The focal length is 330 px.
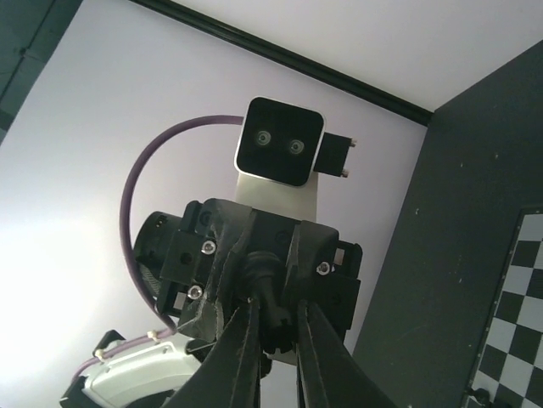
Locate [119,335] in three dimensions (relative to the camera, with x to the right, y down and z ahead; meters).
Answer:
(-0.189, 0.165, 0.417)

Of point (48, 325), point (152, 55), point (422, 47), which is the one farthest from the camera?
point (152, 55)

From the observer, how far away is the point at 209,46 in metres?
0.86

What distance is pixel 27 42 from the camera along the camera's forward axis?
2.88m

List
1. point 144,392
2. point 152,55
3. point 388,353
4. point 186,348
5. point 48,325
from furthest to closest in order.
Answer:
1. point 152,55
2. point 48,325
3. point 388,353
4. point 144,392
5. point 186,348

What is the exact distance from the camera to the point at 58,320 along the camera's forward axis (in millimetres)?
767

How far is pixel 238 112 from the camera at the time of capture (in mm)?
850

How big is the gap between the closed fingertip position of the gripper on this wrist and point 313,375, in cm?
3.7

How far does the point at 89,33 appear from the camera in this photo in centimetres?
84.5

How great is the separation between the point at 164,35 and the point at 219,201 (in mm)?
856

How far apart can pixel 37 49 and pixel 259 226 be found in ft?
12.07

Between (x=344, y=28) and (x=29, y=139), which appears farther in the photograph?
(x=29, y=139)

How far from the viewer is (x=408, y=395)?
49.7 cm

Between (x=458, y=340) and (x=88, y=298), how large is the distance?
0.76 metres

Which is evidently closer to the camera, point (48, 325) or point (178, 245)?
point (178, 245)

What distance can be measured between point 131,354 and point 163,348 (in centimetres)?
5.1

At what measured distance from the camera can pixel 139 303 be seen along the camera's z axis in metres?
0.78

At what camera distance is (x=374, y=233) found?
0.84 metres

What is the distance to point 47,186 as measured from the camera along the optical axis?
0.80 meters

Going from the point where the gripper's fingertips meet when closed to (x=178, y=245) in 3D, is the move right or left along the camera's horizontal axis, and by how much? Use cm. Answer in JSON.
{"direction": "left", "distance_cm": 5.2}

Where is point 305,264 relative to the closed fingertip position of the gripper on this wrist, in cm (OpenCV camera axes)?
(1.0, -1.3, 2.0)

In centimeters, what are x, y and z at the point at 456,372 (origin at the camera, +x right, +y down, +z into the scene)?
(24.4, 21.7, 42.6)

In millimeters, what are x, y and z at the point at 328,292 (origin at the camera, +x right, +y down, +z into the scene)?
(32, 46, 173)

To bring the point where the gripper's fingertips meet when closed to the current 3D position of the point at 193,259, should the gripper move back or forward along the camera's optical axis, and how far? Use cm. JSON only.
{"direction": "forward", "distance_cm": 8.6}

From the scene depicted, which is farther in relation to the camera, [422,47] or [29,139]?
[29,139]

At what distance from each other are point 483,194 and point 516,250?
0.15 metres

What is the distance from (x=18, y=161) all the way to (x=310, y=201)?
885mm
